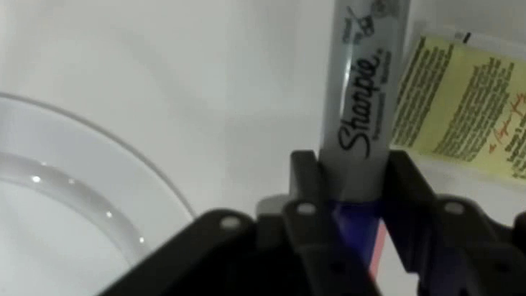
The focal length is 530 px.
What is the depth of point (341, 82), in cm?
15.3
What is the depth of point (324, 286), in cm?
9.2
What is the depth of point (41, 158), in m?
0.214
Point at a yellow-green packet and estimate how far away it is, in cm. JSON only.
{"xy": [493, 108], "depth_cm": 19.7}
